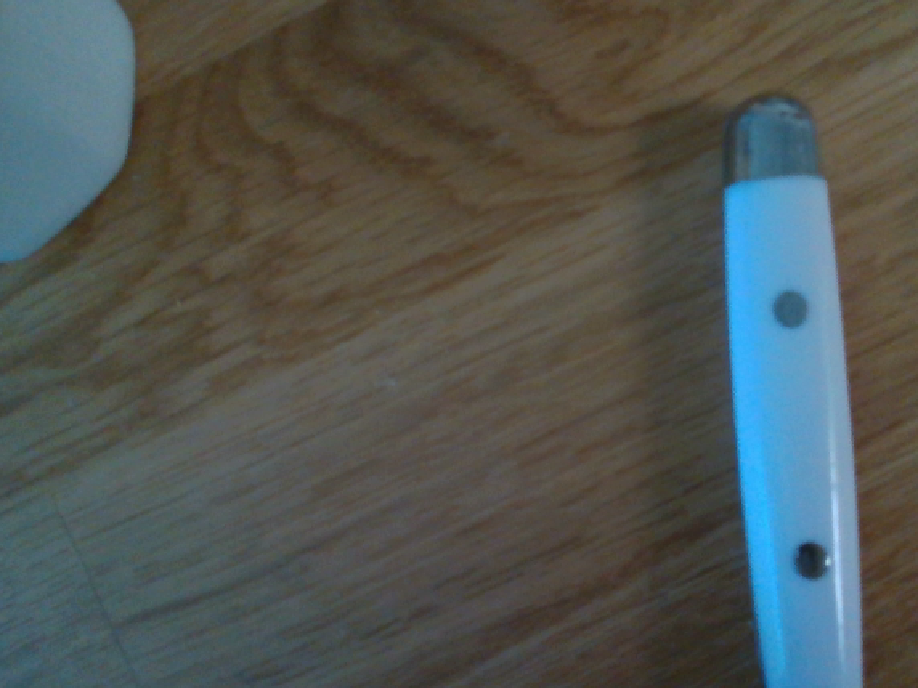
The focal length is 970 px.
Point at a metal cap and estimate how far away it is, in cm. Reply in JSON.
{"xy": [775, 141], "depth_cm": 14.3}
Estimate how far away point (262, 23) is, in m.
0.163
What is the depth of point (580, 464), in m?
0.153
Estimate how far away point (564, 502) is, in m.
0.153
